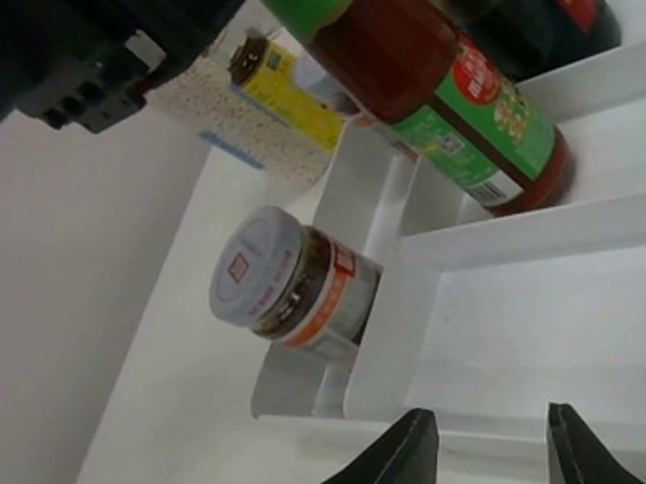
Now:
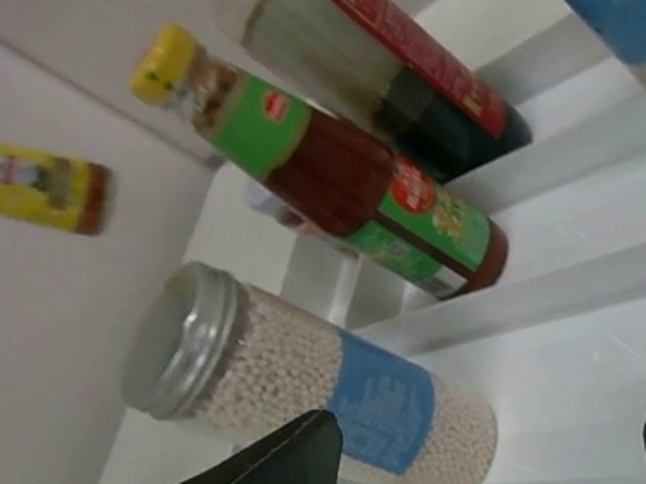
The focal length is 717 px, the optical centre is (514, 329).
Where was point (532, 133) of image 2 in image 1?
[622, 32]
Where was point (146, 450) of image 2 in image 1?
[169, 338]
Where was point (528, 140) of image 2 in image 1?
[618, 40]
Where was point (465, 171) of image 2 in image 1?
[543, 70]
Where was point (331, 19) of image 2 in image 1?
out of view
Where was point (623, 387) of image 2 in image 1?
out of view
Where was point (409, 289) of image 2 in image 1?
[466, 195]
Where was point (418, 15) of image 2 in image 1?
out of view
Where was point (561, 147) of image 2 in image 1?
out of view
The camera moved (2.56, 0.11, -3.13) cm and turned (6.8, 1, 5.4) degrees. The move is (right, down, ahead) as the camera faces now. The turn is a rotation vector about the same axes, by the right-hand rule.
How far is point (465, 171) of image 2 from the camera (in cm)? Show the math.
Same point in image 1: (543, 70)
Lens distortion: small
Without the rotation = (543, 70) rotated by (-6.8, -1, -5.4) degrees = (510, 162)
Shift in x = 510 - 465 = 45 px
Pixels from centre = 510 - 514 = -4 px
Depth = (focal length * move right - pixels from centre * move ahead) / shift = (717 * 2.56 - (-4) * (-3.13)) / 45 = (1835.52 - 12.52) / 45 = 1823 / 45 = 40.5 cm
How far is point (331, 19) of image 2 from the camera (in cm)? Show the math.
Same point in image 1: out of view, so can't triangulate
Depth ≈ 32.9 cm
